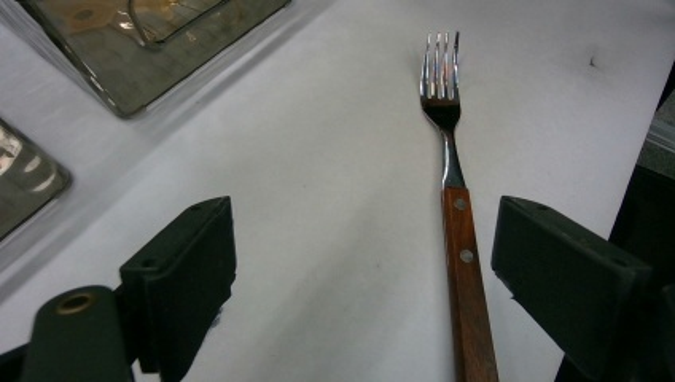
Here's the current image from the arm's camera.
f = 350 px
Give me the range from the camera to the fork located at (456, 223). approximately 16.9 cm
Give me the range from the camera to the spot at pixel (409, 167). approximately 19.2 cm
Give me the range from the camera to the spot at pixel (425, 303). approximately 16.0 cm
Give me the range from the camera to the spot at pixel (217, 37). approximately 21.4 cm
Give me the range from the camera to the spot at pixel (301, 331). approximately 15.2 cm
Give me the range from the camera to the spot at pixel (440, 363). approximately 14.8 cm
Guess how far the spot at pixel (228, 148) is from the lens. approximately 19.4 cm
